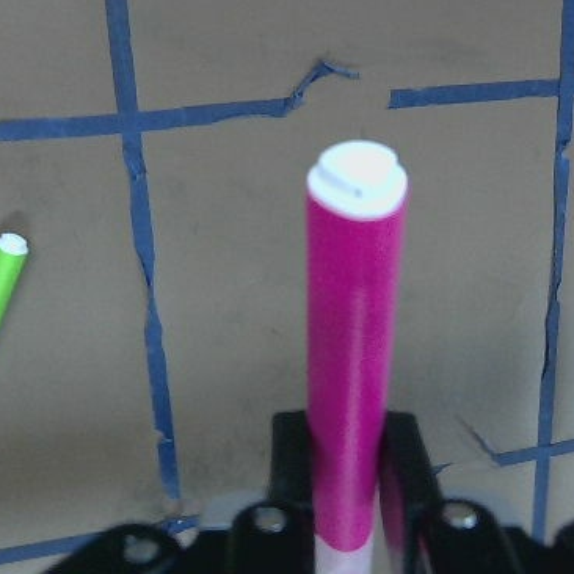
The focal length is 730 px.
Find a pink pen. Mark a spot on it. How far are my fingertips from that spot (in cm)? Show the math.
Where the fingertips would meet: at (344, 466), depth ≈ 16.0 cm
Pink pen: at (358, 182), depth ≈ 11.2 cm
Forward = object depth - fingertip depth = 11.2 - 16.0 = -4.8 cm
Right of the fingertips ≈ -0.1 cm
Down from the fingertips ≈ -6.2 cm
Total distance = sqrt(forward^2 + right^2 + down^2) = sqrt((-4.8)^2 + (-0.1)^2 + (-6.2)^2) = 7.8 cm
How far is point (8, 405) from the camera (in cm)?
38.2
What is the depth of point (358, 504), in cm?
15.1
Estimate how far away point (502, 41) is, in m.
0.39
